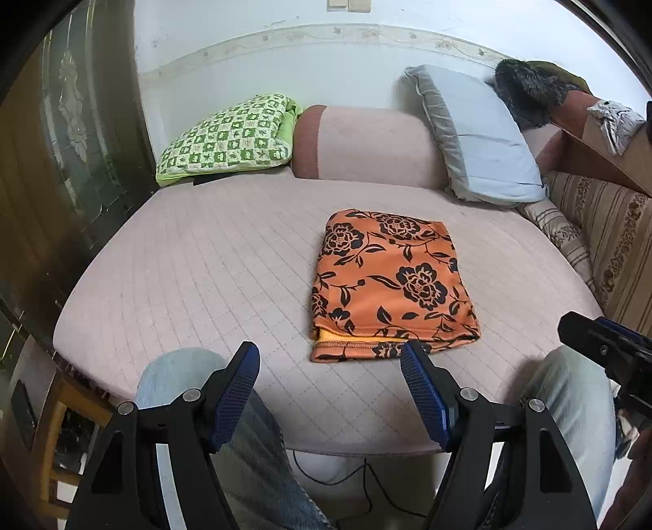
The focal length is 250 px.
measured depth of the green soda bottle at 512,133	Not in this picture
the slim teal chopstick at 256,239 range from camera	Not visible
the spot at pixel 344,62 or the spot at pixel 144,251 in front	The spot at pixel 144,251
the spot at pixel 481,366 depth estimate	0.327 metres
